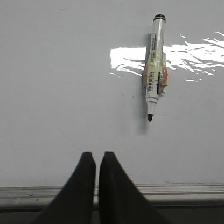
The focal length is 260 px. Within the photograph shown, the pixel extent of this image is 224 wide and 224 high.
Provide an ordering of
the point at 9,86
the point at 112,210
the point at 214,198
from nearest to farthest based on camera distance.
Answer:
the point at 112,210 < the point at 214,198 < the point at 9,86

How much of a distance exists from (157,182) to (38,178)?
129 millimetres

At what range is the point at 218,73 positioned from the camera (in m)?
0.340

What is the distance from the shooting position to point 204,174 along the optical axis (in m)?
0.304

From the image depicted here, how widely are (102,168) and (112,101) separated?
0.222 m

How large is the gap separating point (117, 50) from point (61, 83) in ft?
0.276

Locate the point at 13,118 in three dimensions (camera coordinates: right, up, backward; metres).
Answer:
(-0.115, -0.008, -0.307)

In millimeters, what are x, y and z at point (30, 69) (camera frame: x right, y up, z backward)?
(-101, 53, -325)

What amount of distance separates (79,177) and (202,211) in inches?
9.76

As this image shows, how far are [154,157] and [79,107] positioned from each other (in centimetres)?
10.2

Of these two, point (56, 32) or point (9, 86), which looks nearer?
point (9, 86)

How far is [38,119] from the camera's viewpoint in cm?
30.9

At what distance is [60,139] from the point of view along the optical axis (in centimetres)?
30.4

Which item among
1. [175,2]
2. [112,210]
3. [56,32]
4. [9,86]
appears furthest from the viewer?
[175,2]

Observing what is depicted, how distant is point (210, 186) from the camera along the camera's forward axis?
302 mm

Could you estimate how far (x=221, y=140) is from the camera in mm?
316

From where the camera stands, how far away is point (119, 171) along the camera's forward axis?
97mm

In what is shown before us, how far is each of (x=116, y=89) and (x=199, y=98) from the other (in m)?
0.101

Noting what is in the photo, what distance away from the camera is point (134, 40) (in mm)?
345

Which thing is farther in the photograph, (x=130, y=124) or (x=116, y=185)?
(x=130, y=124)

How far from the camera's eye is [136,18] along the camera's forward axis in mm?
354

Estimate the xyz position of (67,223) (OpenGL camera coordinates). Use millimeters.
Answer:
(-11, -27, -66)

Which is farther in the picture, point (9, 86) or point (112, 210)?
point (9, 86)
